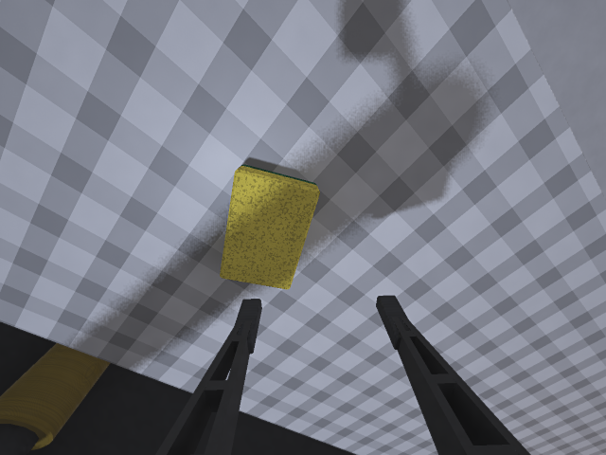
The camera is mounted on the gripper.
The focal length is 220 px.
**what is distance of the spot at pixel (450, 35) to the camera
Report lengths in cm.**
About 15.2 cm.

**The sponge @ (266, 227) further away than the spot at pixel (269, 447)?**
No.

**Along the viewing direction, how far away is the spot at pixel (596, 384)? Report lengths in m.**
About 0.359 m.

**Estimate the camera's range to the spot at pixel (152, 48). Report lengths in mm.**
About 146 mm.

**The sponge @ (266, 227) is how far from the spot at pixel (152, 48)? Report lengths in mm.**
About 141 mm.

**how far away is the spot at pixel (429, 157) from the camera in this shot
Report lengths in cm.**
About 18.7 cm.

